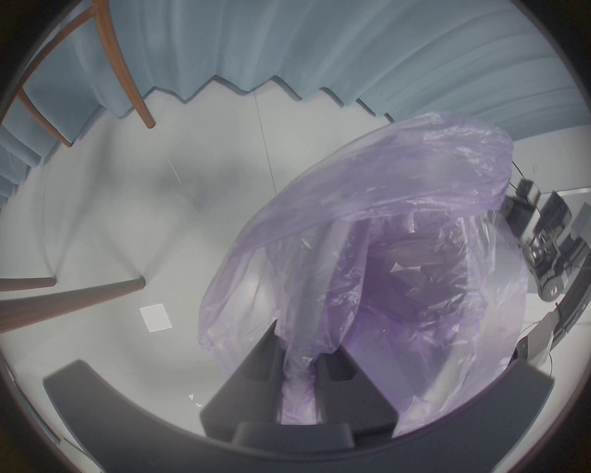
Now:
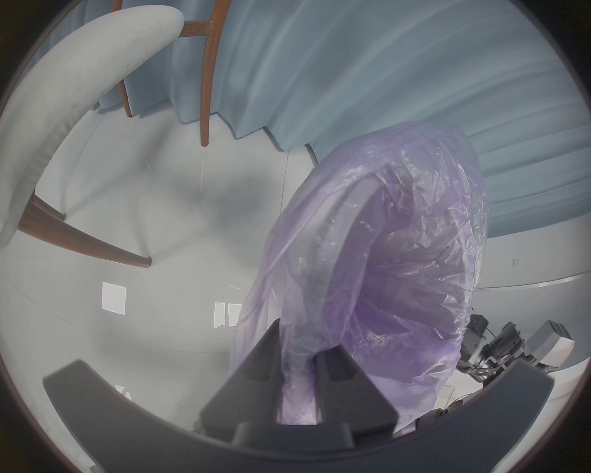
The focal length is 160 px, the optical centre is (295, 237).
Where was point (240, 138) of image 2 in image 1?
[189, 99]
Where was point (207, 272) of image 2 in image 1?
[208, 265]
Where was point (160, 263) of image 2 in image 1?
[155, 278]
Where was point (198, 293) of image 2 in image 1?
[207, 293]
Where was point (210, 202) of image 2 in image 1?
[181, 184]
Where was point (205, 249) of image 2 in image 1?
[195, 240]
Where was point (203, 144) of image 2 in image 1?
[150, 126]
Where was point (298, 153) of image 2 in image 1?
[266, 90]
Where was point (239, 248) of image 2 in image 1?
[235, 223]
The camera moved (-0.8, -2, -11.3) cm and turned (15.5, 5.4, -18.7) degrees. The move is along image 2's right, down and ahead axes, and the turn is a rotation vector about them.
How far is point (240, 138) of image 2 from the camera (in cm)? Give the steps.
Same point in image 1: (189, 99)
Lens distortion: too large to triangulate
Depth by eye ≈ 52.7 cm
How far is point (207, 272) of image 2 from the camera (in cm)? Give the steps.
Same point in image 1: (208, 265)
Lens distortion: too large to triangulate
Depth by eye ≈ 40.8 cm
